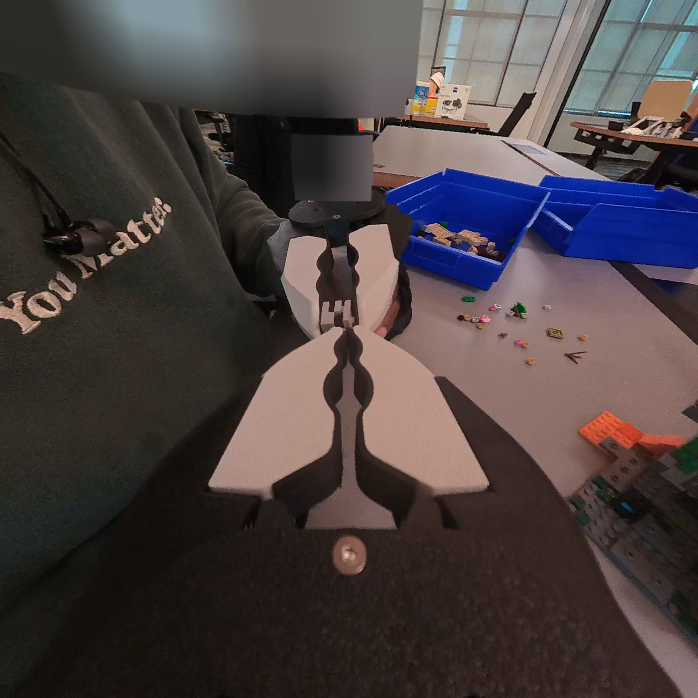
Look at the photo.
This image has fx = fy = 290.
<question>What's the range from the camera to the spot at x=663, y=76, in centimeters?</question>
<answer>462.4 cm</answer>
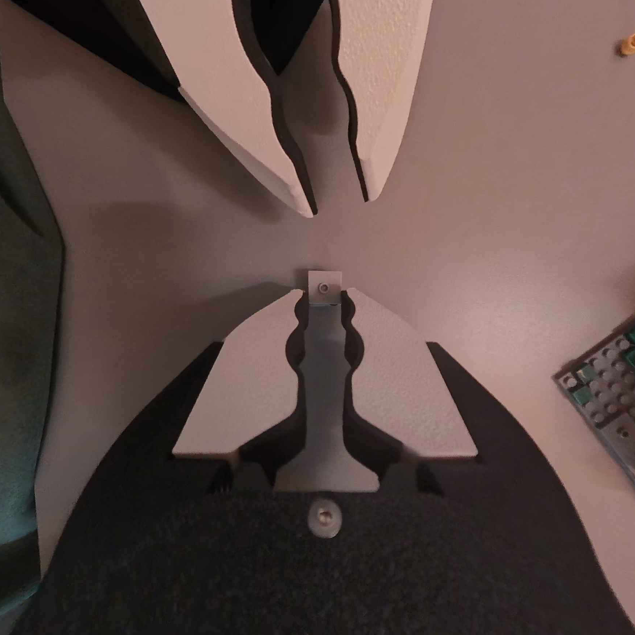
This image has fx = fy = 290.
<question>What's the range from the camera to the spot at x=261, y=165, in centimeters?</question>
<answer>9.7 cm</answer>
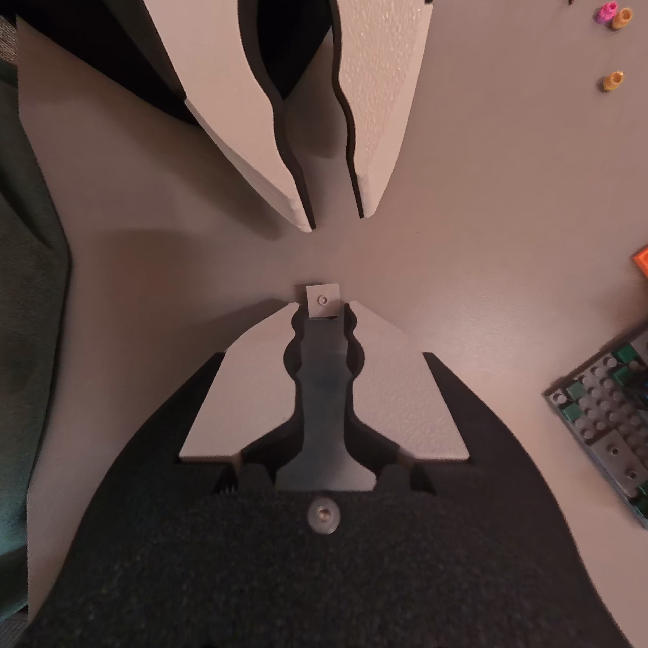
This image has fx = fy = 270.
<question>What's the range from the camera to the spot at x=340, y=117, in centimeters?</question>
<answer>14.7 cm</answer>
